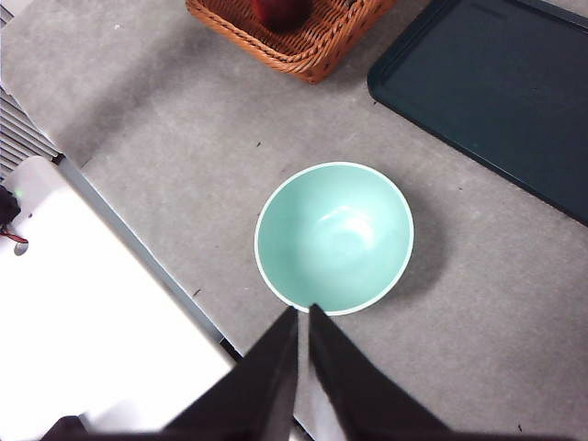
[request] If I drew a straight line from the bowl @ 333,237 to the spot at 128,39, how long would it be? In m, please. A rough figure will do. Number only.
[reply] 0.39
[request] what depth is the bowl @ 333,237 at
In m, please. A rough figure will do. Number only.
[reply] 0.36
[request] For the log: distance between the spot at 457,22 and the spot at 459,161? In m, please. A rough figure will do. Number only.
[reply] 0.15
